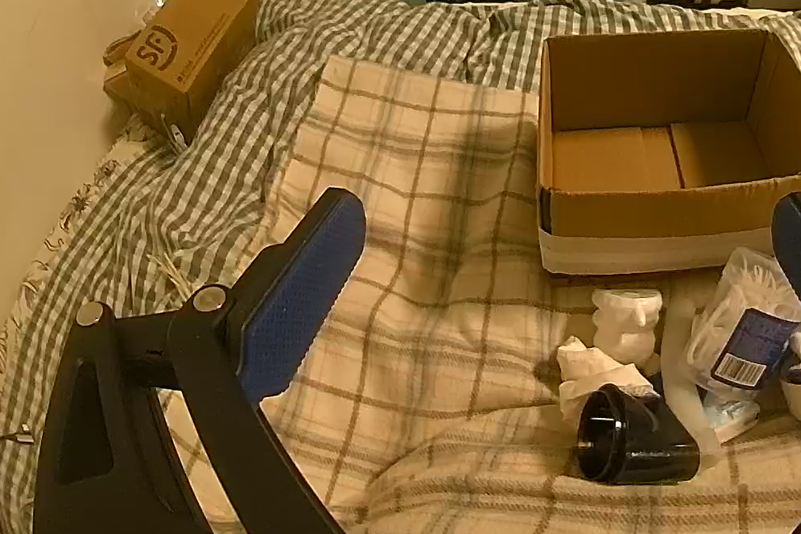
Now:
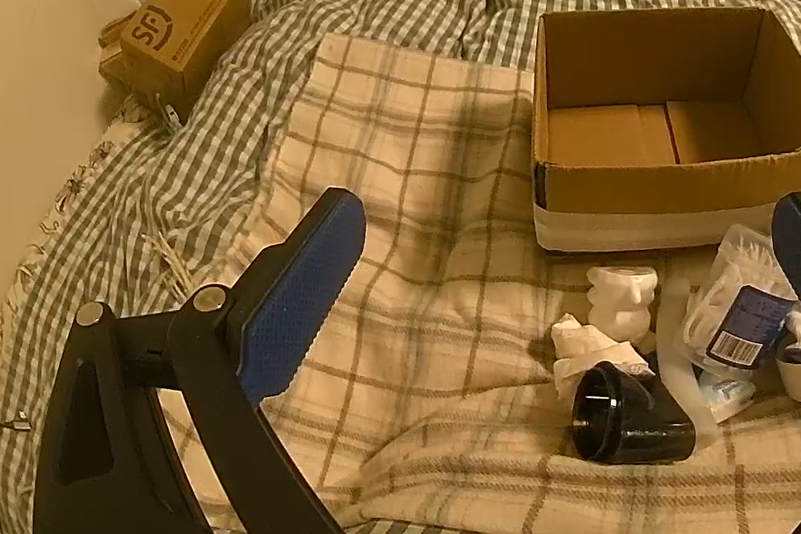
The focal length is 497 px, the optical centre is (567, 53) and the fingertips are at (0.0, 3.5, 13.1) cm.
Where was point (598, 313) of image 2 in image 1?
[603, 336]
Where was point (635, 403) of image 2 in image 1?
[639, 425]
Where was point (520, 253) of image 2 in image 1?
[525, 276]
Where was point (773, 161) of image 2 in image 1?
[776, 184]
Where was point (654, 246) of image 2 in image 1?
[658, 269]
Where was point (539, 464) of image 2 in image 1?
[544, 484]
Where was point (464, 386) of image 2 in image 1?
[470, 407]
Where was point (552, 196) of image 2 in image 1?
[557, 221]
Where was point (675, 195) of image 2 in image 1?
[679, 218]
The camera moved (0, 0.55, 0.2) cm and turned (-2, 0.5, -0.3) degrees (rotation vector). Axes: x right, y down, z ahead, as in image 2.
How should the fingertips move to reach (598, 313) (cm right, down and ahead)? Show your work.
Match in image 1: (603, 336)
Lens distortion: too large to triangulate
Depth by eye ≈ 30.7 cm
Right of the camera ≈ 2.1 cm
Down from the camera ≈ 17.8 cm
From the fingertips = (right, down, depth) − fingertips = (2.1, 17.8, 30.7) − (0.0, 3.5, 13.1) = (2.1, 14.3, 17.6) cm
Between the fingers? no
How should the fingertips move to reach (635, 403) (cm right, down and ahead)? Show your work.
Match in image 1: (639, 425)
Lens distortion: too large to triangulate
Depth by eye ≈ 20.5 cm
Right of the camera ≈ 3.4 cm
Down from the camera ≈ 17.8 cm
From the fingertips = (right, down, depth) − fingertips = (3.4, 17.8, 20.5) − (0.0, 3.5, 13.1) = (3.4, 14.3, 7.4) cm
Between the fingers? no
